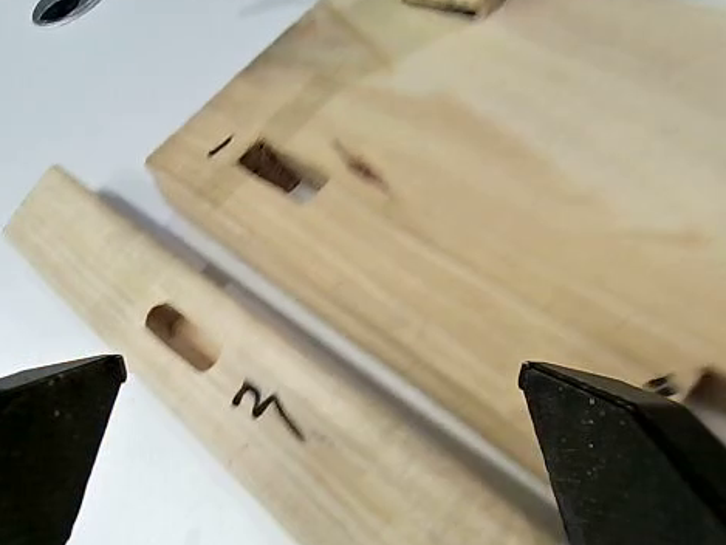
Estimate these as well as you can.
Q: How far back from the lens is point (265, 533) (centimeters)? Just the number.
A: 12.4
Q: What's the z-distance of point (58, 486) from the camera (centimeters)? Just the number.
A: 6.9
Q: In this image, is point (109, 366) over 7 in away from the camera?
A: nope
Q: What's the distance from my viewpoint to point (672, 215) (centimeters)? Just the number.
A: 14.1
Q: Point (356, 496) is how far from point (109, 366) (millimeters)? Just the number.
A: 63
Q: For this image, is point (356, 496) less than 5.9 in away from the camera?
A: yep
